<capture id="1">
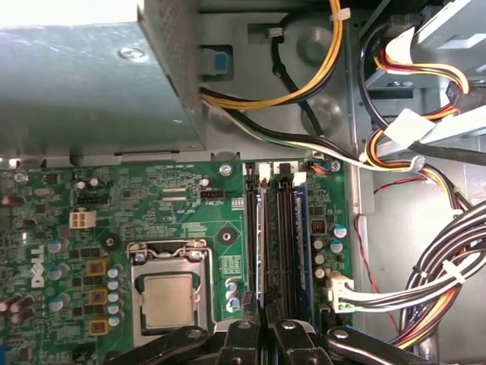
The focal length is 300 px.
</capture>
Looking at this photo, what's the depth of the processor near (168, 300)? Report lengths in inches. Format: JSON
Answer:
{"answer_in": 7.4}
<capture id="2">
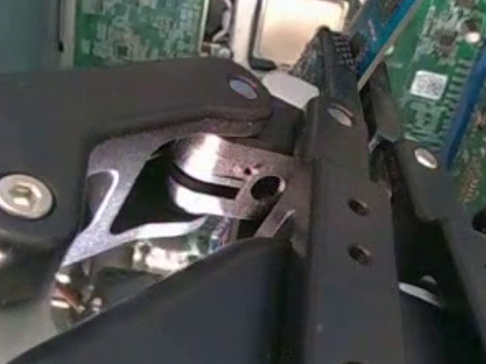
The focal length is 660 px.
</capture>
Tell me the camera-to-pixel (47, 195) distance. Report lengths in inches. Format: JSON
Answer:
{"answer_in": 3.1}
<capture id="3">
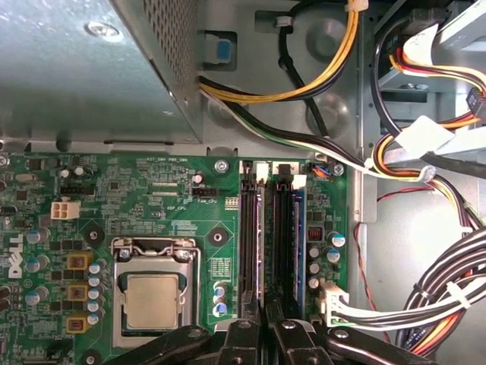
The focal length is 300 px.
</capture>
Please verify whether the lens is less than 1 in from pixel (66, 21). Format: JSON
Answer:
{"answer": false}
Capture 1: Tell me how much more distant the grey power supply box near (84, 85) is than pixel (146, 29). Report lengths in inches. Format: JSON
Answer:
{"answer_in": 1.0}
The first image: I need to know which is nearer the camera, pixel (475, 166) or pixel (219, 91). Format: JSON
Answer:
{"answer": "pixel (475, 166)"}
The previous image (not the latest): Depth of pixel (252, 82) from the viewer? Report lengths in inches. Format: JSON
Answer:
{"answer_in": 4.8}
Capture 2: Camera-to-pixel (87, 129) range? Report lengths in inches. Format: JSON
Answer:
{"answer_in": 3.6}
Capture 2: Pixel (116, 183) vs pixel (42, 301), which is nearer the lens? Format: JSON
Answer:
{"answer": "pixel (42, 301)"}
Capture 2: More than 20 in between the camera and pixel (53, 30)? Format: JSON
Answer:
{"answer": false}
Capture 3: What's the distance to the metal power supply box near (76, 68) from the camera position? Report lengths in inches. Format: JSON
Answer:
{"answer_in": 3.0}
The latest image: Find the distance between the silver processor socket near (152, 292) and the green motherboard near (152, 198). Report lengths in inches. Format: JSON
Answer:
{"answer_in": 2.2}
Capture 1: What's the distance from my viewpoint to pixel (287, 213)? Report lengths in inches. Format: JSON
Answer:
{"answer_in": 7.6}
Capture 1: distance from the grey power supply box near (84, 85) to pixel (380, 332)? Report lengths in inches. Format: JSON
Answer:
{"answer_in": 9.0}
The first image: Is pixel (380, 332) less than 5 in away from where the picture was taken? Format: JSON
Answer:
{"answer": false}
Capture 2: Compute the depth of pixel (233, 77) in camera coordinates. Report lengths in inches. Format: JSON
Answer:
{"answer_in": 4.7}
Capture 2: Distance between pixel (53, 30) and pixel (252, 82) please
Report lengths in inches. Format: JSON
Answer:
{"answer_in": 6.7}
